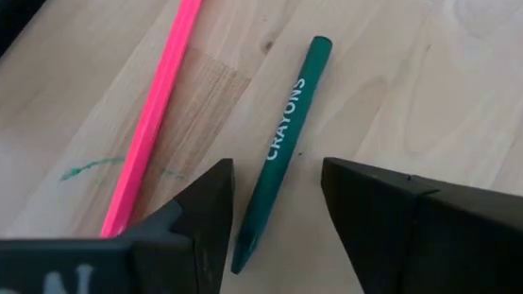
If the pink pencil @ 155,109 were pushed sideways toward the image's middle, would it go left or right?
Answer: right
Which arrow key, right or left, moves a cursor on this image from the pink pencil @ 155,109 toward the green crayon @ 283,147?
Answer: right
